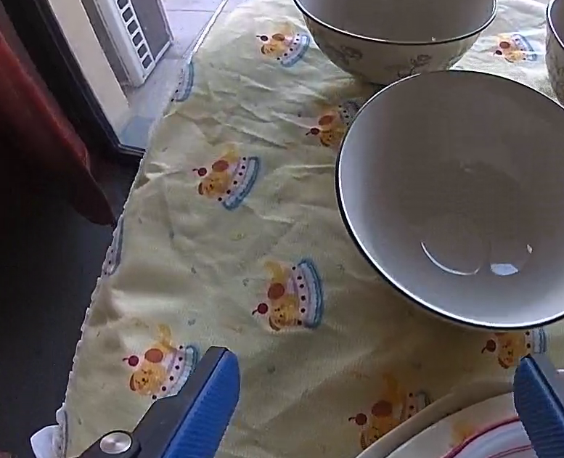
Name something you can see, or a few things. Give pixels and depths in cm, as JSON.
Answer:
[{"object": "yellow patterned cloth", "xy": [224, 238], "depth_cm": 24.8}]

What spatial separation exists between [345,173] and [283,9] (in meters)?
0.214

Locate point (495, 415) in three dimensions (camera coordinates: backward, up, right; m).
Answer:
(-0.151, -0.075, 0.082)

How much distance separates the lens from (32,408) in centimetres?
84.4

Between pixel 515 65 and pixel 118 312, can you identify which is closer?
pixel 118 312

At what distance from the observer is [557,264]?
17.2 cm

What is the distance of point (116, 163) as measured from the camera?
4.037 ft

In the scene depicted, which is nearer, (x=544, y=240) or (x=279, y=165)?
(x=544, y=240)

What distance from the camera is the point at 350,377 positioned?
8.07 inches

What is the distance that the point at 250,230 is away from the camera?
249 mm

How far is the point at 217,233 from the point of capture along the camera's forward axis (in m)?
0.249

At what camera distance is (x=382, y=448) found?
0.158m

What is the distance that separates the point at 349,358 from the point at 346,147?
0.101 metres

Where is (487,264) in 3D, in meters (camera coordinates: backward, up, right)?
(-0.198, -0.017, 0.098)

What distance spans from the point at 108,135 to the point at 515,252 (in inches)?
47.04

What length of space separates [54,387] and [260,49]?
88.9 centimetres

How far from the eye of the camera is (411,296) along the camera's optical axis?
5.82 inches

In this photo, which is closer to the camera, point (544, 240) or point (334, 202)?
point (544, 240)
